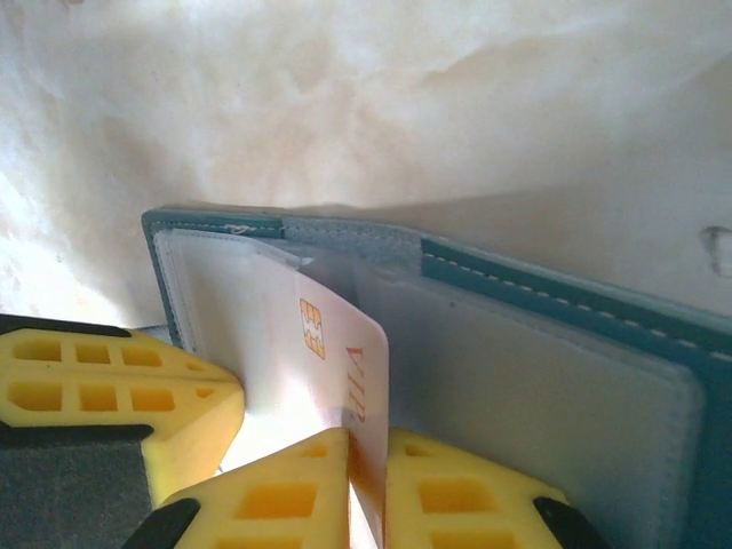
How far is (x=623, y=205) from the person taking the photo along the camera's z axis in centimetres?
6.9

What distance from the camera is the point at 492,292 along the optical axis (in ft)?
0.26

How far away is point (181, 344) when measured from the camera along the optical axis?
5.94 inches

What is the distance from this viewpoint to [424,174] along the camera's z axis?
85 mm

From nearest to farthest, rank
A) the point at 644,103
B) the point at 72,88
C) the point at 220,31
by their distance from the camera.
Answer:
the point at 644,103 < the point at 220,31 < the point at 72,88

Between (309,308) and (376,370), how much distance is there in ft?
0.08

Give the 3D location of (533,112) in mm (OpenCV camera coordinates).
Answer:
(27, -26, 71)

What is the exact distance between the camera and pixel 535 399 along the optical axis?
7.6cm

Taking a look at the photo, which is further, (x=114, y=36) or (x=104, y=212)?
(x=104, y=212)

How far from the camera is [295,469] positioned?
7.2 cm

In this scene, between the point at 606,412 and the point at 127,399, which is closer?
the point at 606,412

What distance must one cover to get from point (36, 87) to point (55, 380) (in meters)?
0.11

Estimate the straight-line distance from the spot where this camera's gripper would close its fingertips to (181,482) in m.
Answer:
0.05

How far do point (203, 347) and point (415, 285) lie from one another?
0.09m

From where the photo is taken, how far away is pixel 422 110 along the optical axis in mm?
81

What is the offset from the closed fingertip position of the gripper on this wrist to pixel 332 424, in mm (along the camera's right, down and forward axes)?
(-8, -3, 7)

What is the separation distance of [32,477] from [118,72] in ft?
0.34

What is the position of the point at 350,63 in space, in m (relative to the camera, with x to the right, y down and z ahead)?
(-0.003, -0.041, 0.085)

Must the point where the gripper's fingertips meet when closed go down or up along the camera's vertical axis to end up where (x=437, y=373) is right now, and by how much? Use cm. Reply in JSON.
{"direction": "up", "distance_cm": 1.7}

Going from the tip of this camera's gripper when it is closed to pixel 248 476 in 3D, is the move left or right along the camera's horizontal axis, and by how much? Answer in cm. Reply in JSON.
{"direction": "left", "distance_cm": 1.9}

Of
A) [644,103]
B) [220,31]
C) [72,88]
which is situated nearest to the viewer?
[644,103]

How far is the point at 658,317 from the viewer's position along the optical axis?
0.07 metres

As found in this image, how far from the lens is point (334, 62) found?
87mm

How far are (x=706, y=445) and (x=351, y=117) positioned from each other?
79mm

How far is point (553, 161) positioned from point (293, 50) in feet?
0.18

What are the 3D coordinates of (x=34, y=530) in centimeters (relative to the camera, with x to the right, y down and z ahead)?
(-6.5, 4.9, 8.8)

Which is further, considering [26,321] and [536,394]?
[26,321]
